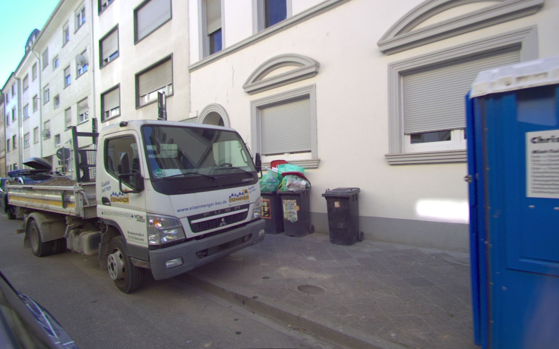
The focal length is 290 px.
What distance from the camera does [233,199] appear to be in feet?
13.2

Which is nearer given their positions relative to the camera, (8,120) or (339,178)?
(339,178)

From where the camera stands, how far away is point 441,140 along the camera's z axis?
5.18 metres

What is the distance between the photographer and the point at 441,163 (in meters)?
4.97

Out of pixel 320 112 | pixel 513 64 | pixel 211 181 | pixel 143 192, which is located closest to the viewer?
pixel 513 64

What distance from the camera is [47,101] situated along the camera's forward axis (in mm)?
24346

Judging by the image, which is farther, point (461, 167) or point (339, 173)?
point (339, 173)

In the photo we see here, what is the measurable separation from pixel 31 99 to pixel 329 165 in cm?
3257

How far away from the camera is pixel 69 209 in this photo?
439cm

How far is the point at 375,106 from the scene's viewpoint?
18.7ft

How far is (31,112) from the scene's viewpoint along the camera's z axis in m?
27.3

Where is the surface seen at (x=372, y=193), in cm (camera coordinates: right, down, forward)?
(192, 39, 575)

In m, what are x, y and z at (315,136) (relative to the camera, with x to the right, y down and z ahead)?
(0.91, -0.82, 6.64)

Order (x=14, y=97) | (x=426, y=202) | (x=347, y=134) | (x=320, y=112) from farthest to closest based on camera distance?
(x=14, y=97) > (x=320, y=112) > (x=347, y=134) > (x=426, y=202)

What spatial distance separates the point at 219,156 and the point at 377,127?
3.29 m

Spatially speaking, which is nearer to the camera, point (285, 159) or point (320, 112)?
point (320, 112)

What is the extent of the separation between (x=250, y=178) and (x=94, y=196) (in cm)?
247

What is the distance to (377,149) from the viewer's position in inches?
223

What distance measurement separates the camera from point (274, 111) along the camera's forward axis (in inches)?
303

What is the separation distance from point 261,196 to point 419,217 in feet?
9.45

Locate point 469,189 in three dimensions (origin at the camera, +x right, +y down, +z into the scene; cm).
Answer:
(314, 25, 471)

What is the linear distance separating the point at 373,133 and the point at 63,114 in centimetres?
2223

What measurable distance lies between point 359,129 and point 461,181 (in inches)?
79.6
